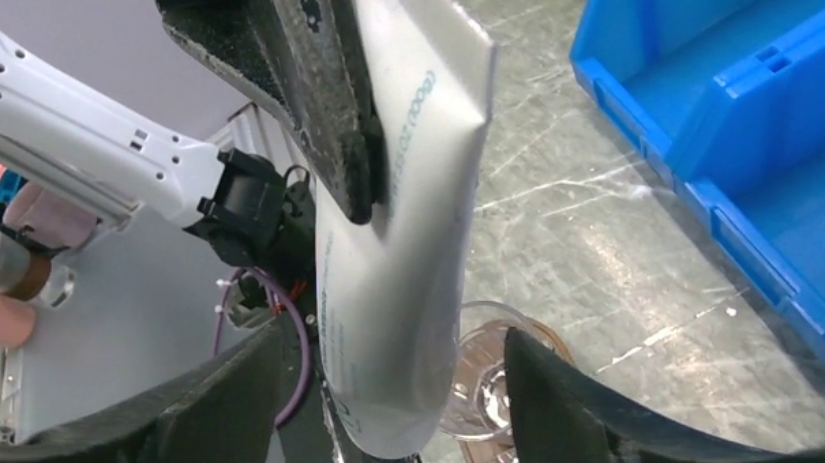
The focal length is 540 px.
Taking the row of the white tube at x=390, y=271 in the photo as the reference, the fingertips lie below it.
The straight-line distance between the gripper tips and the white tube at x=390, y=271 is 8.2 cm.
